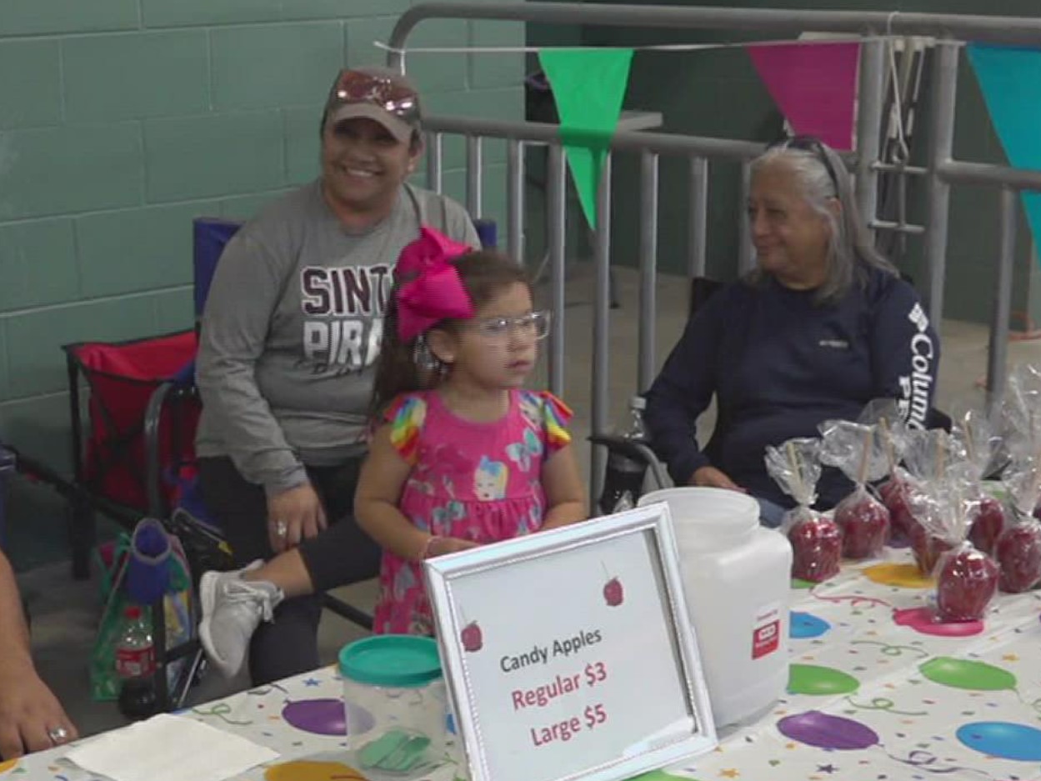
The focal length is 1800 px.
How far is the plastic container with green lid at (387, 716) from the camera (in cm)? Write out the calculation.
Opposite edges: (393, 634), (394, 780)
Actual size ≈ 12.4 cm
Size in pixels = √((394 - 393)² + (780 - 634)²) = 146 px
Depth = focal length · actual size / size in pixels = 1800 · 12.4 / 146 = 152.9 cm
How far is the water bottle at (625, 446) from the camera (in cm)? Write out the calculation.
Opposite edges: (640, 394), (601, 513)
Actual size ≈ 21.3 cm
Size in pixels = √((640 - 601)² + (513 - 394)²) = 125 px
Depth = focal length · actual size / size in pixels = 1800 · 21.3 / 125 = 306.7 cm
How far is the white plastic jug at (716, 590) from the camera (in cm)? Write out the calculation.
Opposite edges: (674, 487), (755, 720)
Actual size ≈ 22.5 cm
Size in pixels = √((755 - 674)² + (720 - 487)²) = 247 px
Depth = focal length · actual size / size in pixels = 1800 · 22.5 / 247 = 164.0 cm
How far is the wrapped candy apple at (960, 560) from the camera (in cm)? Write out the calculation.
Opposite edges: (942, 481), (972, 623)
Actual size ≈ 15.6 cm
Size in pixels = √((972 - 942)² + (623 - 481)²) = 145 px
Depth = focal length · actual size / size in pixels = 1800 · 15.6 / 145 = 193.7 cm
